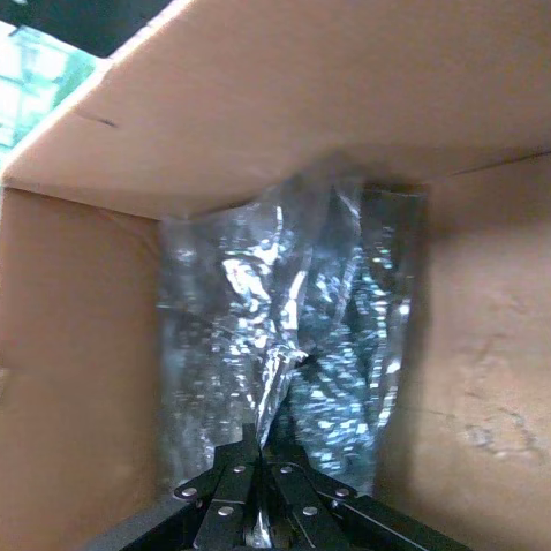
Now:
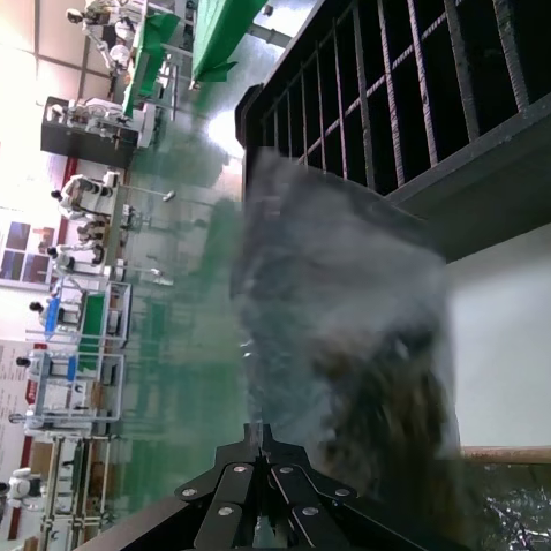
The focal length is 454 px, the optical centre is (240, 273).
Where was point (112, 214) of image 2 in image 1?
out of view
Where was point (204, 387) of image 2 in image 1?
hidden
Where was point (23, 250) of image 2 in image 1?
out of view
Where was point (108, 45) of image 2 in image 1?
out of view
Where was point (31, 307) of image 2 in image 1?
out of view
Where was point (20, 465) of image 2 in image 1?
out of view
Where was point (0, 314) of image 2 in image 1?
out of view
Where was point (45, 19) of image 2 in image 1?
out of view
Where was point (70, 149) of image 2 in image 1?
out of view
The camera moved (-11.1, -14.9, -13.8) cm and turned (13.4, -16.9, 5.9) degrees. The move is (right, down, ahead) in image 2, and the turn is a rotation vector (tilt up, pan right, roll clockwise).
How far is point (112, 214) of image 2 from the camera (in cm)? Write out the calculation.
Same point in image 1: out of view, so can't triangulate
Estimated depth ≈ 459.3 cm
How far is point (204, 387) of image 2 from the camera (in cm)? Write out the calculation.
Same point in image 1: hidden, so can't triangulate
Estimated depth ≈ 342.6 cm
